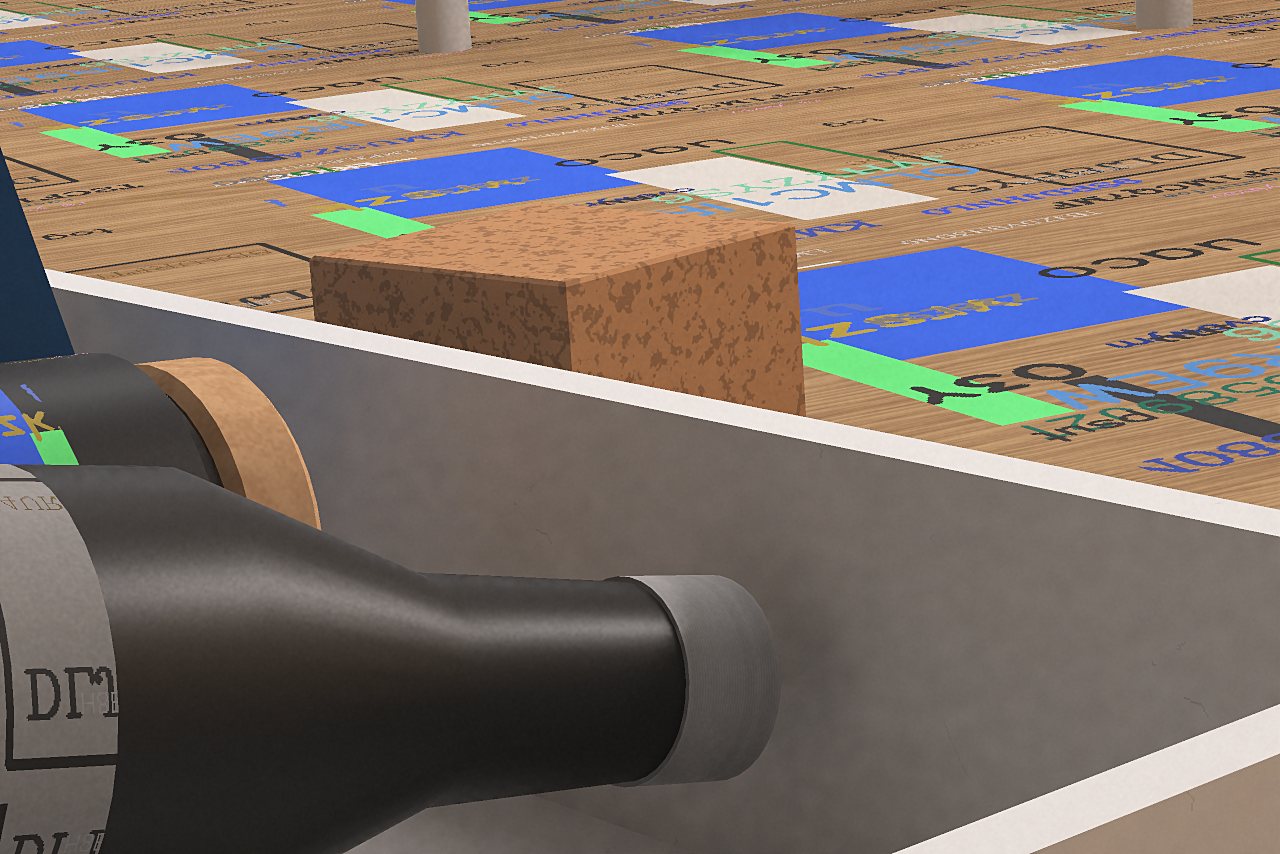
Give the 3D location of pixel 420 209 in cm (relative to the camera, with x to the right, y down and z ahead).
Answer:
(-8.1, -8.0, 117.2)

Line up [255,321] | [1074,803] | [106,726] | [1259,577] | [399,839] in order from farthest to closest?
[255,321], [399,839], [1259,577], [106,726], [1074,803]

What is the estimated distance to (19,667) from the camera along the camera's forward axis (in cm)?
36.1

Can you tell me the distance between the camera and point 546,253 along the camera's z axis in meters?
0.585

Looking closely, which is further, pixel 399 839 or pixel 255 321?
pixel 255 321

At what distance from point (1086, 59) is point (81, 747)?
3.780ft

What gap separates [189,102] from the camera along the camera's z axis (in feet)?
5.050

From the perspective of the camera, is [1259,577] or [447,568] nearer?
[1259,577]

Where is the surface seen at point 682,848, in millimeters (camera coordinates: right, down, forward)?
(7, 67, 507)

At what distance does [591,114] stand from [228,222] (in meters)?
0.266

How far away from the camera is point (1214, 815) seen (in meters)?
0.315

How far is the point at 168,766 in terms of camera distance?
1.223ft

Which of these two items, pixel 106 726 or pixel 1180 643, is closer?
pixel 106 726

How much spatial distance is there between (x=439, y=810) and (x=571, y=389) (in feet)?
0.254

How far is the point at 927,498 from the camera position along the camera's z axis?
446mm

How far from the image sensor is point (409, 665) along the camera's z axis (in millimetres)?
405

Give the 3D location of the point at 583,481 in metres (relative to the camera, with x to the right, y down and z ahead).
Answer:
(-0.009, 0.009, 0.508)

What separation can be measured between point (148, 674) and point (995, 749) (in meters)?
0.131

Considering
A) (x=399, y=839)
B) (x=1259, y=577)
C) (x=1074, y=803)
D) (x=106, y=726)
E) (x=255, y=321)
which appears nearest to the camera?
(x=1074, y=803)

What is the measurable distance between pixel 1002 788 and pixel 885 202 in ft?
2.245

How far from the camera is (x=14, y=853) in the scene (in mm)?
363

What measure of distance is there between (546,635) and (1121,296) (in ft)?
1.727

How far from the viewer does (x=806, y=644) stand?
0.473 m
